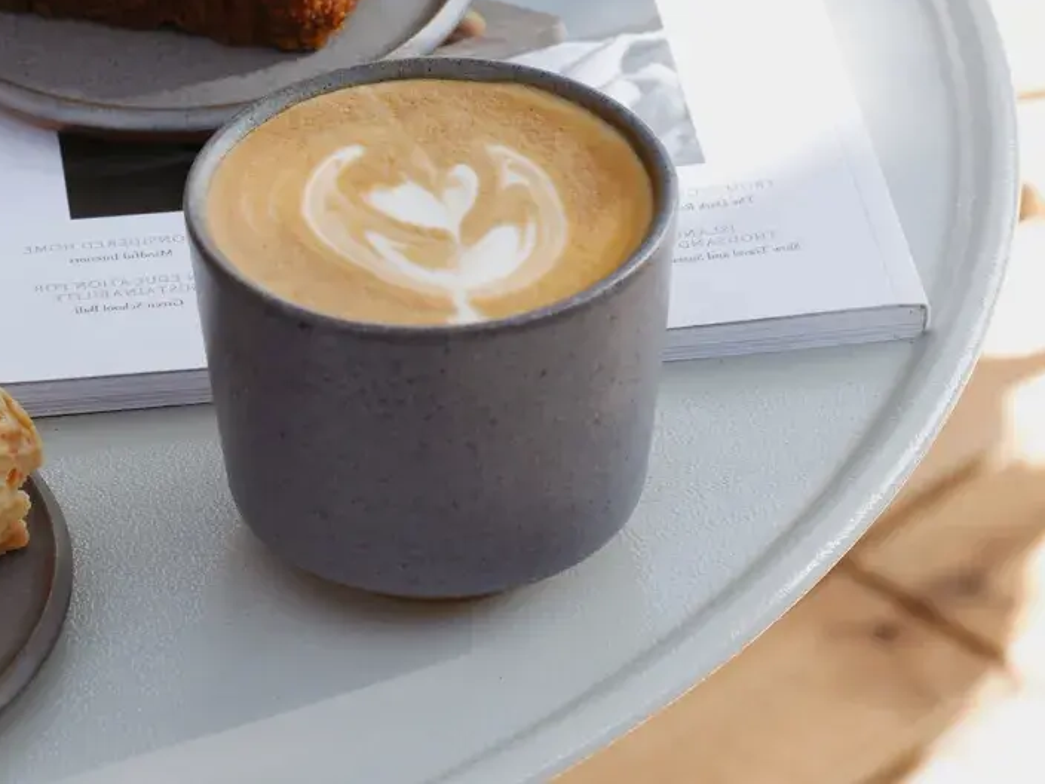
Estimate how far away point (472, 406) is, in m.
0.75
